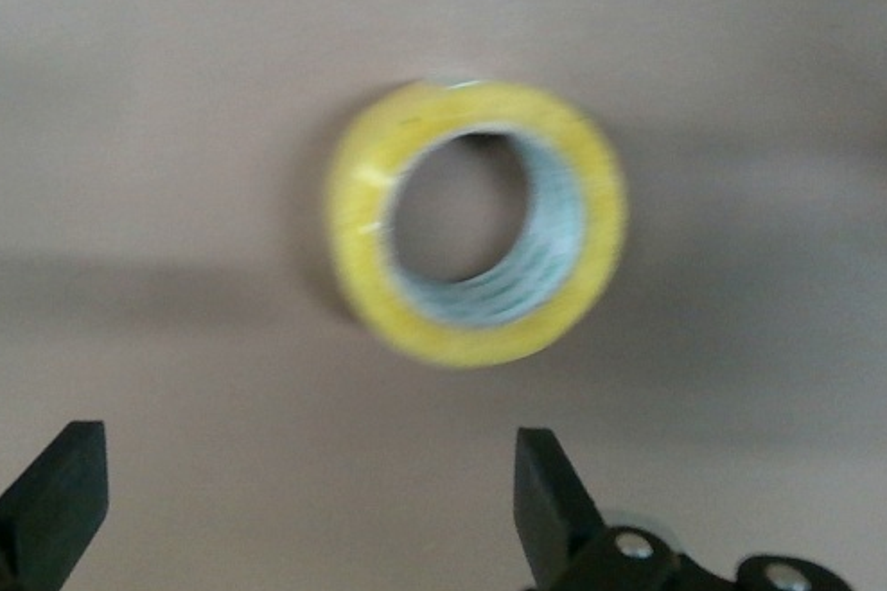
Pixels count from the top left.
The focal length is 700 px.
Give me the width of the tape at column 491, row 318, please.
Approximately 0.11 m.

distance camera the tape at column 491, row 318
Approximately 0.28 m.

